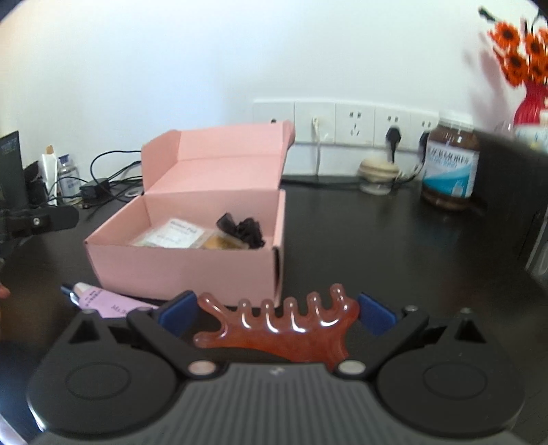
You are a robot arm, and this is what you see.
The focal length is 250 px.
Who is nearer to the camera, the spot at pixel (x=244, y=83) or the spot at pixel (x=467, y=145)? the spot at pixel (x=467, y=145)
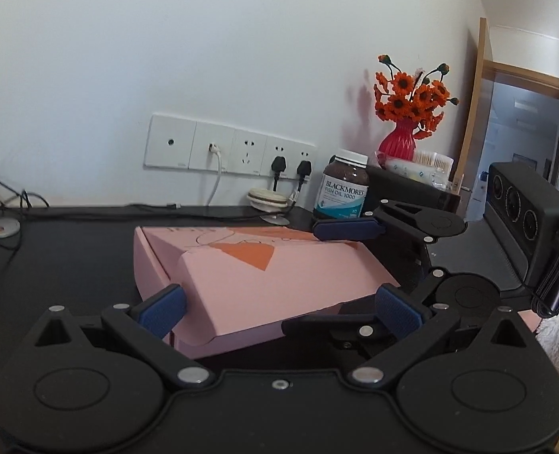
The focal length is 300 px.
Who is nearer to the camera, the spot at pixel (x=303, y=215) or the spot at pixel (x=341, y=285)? the spot at pixel (x=341, y=285)
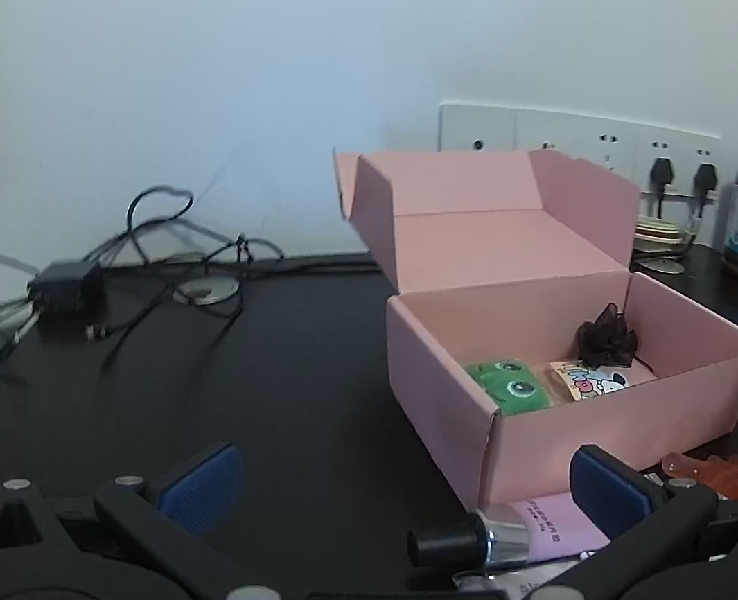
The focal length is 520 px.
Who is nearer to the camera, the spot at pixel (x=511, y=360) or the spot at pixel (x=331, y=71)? the spot at pixel (x=511, y=360)
